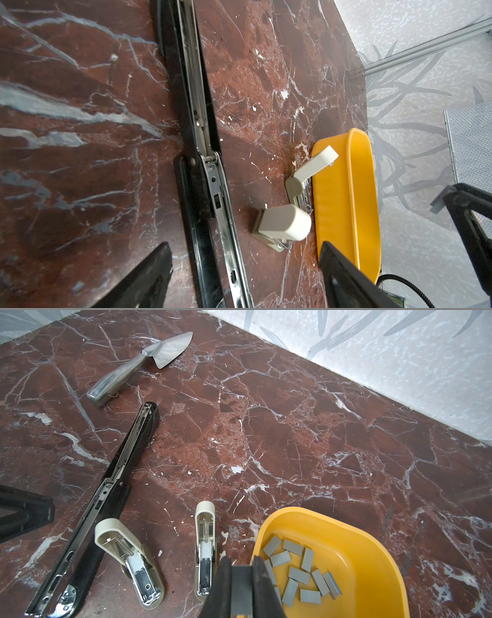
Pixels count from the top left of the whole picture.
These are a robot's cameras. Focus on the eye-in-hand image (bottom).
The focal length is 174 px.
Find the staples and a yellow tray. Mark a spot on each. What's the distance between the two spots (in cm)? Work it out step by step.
Staples: pixel (299, 575), depth ≈ 22.9 cm
Yellow tray: pixel (367, 566), depth ≈ 22.2 cm
Difference in the image plane ≈ 8.6 cm
Depth difference = 22.9 - 22.2 = 0.7 cm
Total distance = √(difference in the image plane² + depth difference²) = √(8.6² + 0.7²) = 8.6 cm
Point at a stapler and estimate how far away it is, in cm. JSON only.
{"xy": [125, 459], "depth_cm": 25.3}
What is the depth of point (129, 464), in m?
0.25
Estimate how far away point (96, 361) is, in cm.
36.9
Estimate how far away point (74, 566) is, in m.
0.19
